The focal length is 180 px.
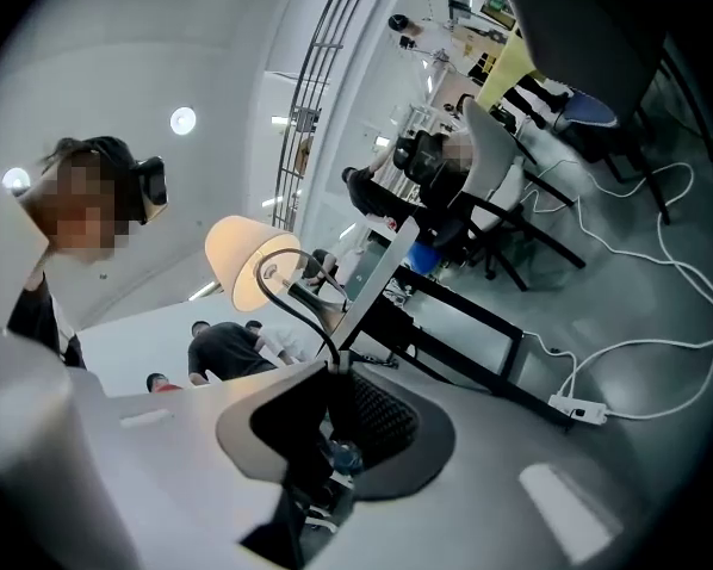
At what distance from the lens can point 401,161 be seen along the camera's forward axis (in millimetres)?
1365

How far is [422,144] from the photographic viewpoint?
1.178 meters

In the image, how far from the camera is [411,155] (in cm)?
129.2

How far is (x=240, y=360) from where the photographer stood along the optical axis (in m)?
1.054

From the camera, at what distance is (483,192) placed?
55.3cm

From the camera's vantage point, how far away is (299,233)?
149.24 inches

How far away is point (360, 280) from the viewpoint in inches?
27.62
